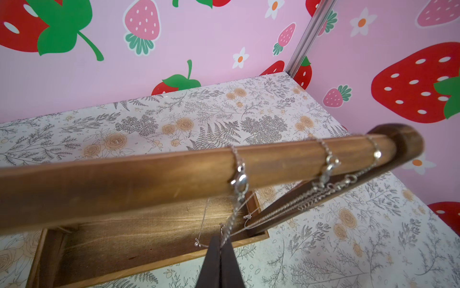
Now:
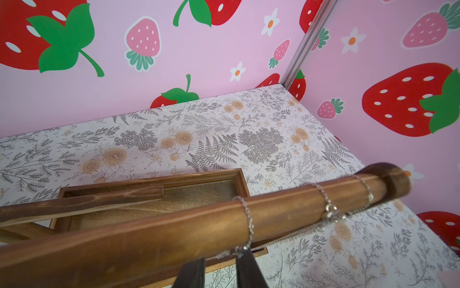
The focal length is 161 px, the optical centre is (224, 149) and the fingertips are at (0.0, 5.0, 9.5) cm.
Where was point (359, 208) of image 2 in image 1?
[364, 168]
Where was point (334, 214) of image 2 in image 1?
[335, 167]
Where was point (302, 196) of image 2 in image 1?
[300, 147]
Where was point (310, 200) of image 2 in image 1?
[308, 151]
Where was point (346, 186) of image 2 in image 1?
[350, 141]
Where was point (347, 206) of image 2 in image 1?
[351, 162]
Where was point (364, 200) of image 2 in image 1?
[370, 158]
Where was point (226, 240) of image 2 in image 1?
[210, 182]
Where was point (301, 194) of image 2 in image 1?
[298, 144]
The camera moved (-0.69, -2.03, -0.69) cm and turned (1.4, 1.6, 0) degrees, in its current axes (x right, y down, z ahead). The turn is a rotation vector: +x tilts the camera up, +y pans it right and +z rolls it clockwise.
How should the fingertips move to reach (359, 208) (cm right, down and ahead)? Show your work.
In image 1: (364, 168)
Lens distortion: small
Without the rotation = (364, 168) rotated by (-1.4, -1.6, 0) degrees = (357, 172)
Disparity in y = 172 - 208 = -36 px
Pixels from centre = 172 - 149 = 23 px
Depth = (focal length * move down - pixels from centre * move ahead) / disparity = (161 * (-2.03) - 23 * (-0.69)) / (-36) = (-326.83 - (-15.87)) / (-36) = -310.96 / (-36) = 8.6 cm
Right of the camera ~ 7.3 cm
Down from the camera ~ 3.0 cm
From the fingertips = (right, down, depth) - fingertips = (7.3, 3.0, 8.6) - (0.0, 5.0, 9.5) = (7.3, -2.0, -0.9) cm
Between the fingers? no
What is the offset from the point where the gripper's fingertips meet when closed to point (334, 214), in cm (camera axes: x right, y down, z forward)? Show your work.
In image 1: (335, 167)
Lens distortion: small
Without the rotation = (335, 167) rotated by (-1.4, -1.6, 0) degrees = (329, 171)
Disparity in y = 171 - 214 = -43 px
Pixels from centre = 171 - 149 = 22 px
Depth = (focal length * move down - pixels from centre * move ahead) / disparity = (161 * (-2.03) - 22 * (-0.69)) / (-43) = (-326.83 - (-15.18)) / (-43) = -311.65 / (-43) = 7.2 cm
Right of the camera ~ 5.0 cm
Down from the camera ~ 2.7 cm
From the fingertips = (right, down, depth) - fingertips = (5.0, 2.7, 7.2) - (0.0, 5.0, 9.5) = (5.0, -2.3, -2.3) cm
Between the fingers? no
